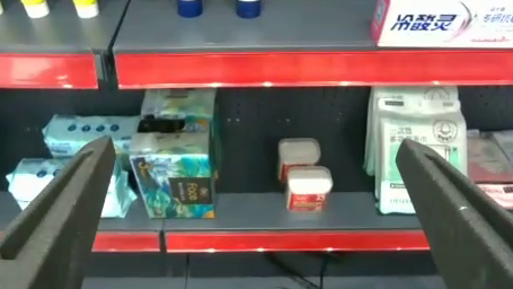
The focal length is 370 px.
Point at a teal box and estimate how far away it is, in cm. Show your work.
Location: (171, 164)
Edge pixels: (136, 176), (214, 174)
Apparent span = √((214 − 136)² + (176 − 174)²) = 78 px
Actual span ≈ 13.2 cm
Depth = focal length × actual span ÷ apparent span = 370 × 13.2 ÷ 78 = 62.6 cm
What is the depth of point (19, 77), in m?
0.435
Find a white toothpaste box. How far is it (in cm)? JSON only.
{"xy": [435, 14], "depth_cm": 40.2}
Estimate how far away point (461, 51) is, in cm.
42.6
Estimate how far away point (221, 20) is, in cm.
46.9
